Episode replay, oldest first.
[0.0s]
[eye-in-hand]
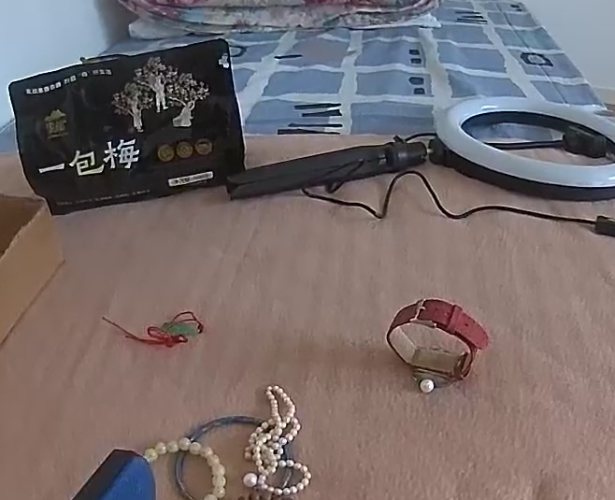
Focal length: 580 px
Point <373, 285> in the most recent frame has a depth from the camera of 17.7 inches.
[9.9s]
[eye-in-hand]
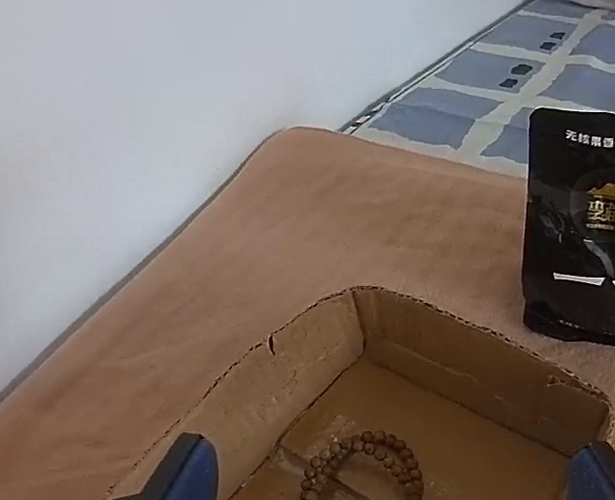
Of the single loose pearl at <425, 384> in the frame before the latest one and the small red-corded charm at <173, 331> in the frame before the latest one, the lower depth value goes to the single loose pearl.
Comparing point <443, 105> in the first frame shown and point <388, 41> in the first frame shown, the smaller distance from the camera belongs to point <443, 105> in the first frame shown.
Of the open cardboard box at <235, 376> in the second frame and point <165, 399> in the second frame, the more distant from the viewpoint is point <165, 399> in the second frame.
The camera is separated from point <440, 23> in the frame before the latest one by 47.9 inches.
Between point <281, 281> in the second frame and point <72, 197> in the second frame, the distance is 7.1 inches.
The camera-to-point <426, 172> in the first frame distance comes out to 23.5 inches.
